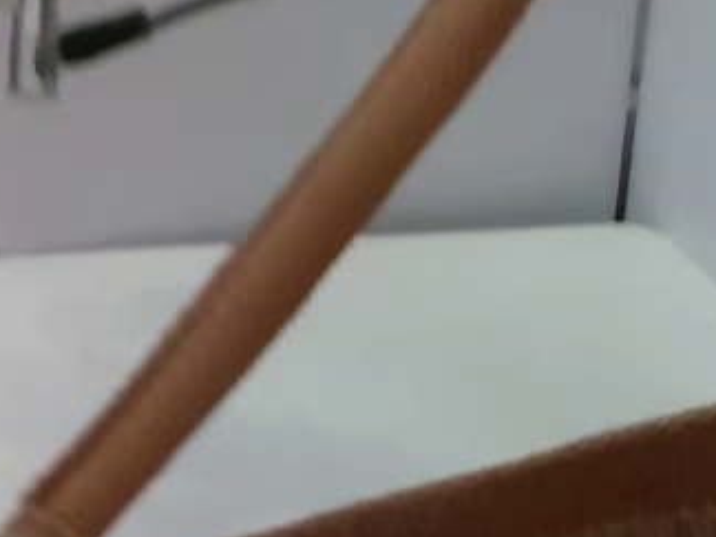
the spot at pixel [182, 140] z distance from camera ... 34.1 in
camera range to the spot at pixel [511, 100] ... 35.1 in
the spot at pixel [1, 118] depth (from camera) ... 33.1 in
